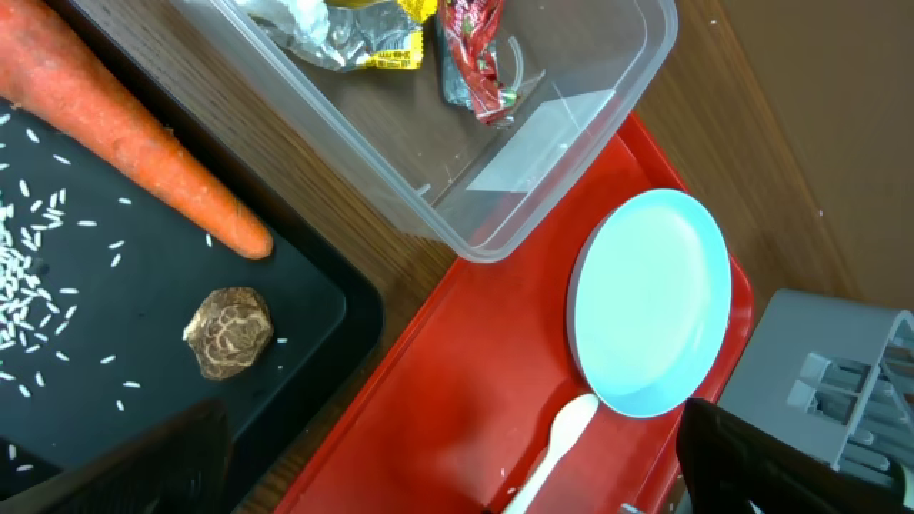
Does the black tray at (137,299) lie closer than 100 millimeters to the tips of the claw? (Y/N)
N.
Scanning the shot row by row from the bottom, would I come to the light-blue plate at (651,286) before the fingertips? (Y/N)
N.
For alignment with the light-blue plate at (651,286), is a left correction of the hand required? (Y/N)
N.
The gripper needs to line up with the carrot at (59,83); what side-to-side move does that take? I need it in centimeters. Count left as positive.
15.4
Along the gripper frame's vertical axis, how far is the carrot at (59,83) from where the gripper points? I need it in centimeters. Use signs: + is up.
5.5
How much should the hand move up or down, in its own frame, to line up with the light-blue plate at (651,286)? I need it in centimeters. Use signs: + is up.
-12.2
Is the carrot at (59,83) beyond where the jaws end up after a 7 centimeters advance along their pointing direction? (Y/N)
Y.
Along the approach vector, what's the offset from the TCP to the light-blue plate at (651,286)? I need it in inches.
10.8
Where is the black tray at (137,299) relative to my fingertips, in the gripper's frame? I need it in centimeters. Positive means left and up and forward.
[15.6, -4.4, 12.1]
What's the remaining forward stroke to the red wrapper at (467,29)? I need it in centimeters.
24.3
